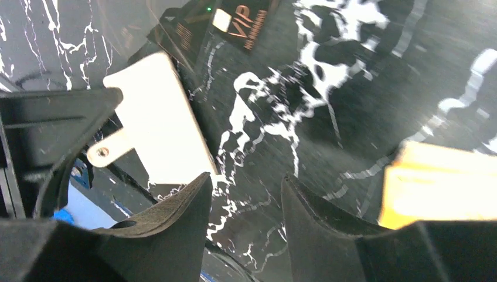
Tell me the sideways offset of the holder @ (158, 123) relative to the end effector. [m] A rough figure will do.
Left by 0.07 m.

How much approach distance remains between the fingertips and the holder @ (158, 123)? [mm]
Approximately 72 mm.

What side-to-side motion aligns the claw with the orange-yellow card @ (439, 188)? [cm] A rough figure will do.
Right by 10 cm.

